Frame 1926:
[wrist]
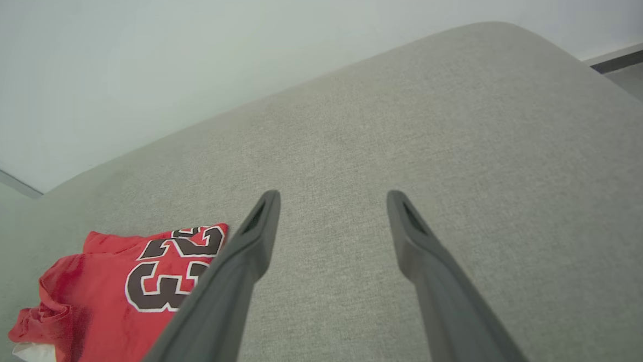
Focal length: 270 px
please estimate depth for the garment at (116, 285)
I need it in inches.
10 inches

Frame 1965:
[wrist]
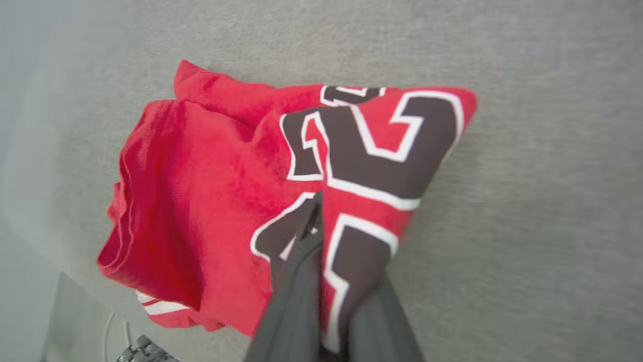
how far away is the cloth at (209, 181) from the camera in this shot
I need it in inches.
7 inches

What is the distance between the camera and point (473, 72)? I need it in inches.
5 inches

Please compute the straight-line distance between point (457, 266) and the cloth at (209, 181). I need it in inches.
6 inches

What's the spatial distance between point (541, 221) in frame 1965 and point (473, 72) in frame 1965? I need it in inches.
3 inches

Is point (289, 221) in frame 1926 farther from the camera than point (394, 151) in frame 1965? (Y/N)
Y

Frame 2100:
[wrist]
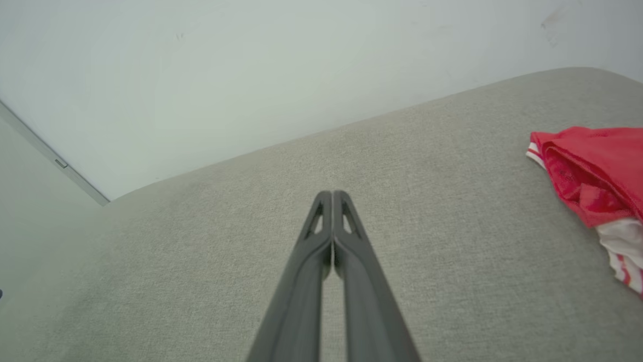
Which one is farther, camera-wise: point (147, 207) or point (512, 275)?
point (147, 207)

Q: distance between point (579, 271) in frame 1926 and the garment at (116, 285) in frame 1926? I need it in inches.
15 inches

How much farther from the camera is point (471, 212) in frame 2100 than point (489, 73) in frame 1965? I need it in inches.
4 inches

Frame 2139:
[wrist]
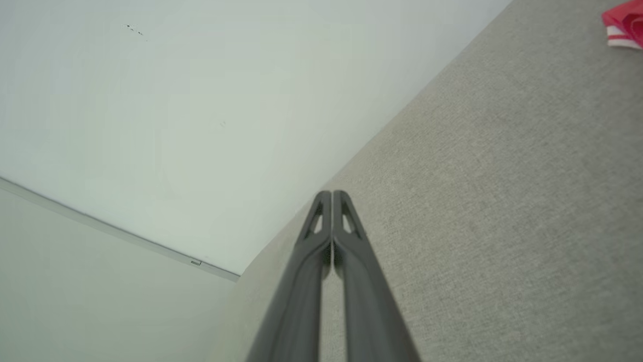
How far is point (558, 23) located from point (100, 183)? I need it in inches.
46 inches

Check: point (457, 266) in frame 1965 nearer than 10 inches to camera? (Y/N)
Y

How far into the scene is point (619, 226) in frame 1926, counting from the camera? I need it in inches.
7 inches

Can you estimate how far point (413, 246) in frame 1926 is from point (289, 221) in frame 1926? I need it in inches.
8 inches

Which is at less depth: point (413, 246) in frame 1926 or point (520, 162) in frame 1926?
point (413, 246) in frame 1926

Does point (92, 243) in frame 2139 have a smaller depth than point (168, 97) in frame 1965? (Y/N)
N

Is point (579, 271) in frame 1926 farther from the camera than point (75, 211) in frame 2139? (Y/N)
N

